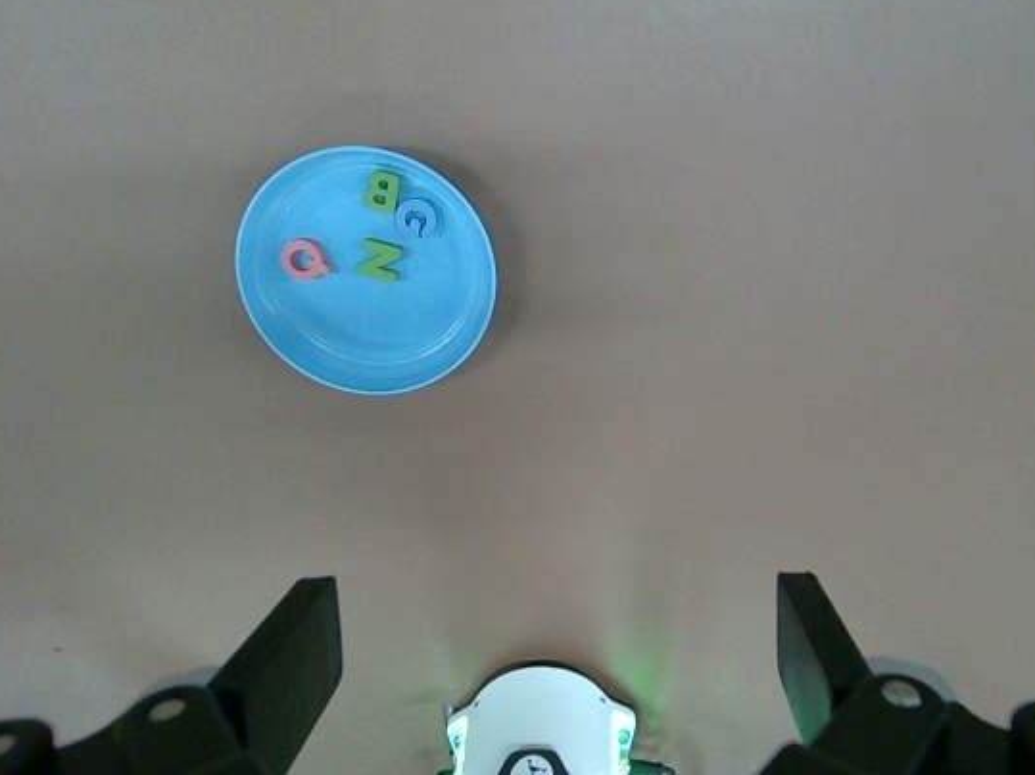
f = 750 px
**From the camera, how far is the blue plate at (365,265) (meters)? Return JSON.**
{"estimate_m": 0.582}

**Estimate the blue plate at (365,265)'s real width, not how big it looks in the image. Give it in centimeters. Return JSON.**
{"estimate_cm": 19.5}

